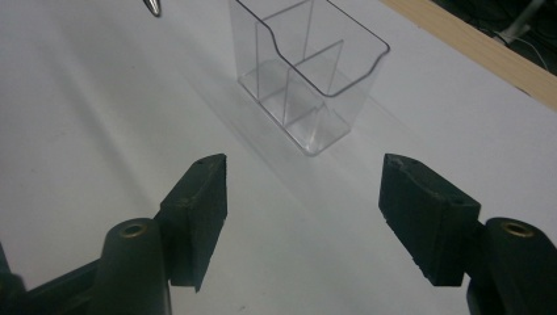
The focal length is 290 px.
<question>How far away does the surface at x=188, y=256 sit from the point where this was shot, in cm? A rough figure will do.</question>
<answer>7 centimetres.</answer>
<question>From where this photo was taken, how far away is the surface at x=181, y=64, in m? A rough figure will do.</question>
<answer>0.32 metres.</answer>
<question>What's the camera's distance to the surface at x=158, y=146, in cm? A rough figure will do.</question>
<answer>27 centimetres.</answer>
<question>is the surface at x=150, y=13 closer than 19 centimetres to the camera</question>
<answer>Nope.</answer>
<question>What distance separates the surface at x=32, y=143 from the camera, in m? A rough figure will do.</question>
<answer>0.27 metres.</answer>
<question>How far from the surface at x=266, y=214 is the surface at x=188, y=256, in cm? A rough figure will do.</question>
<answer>18 centimetres.</answer>
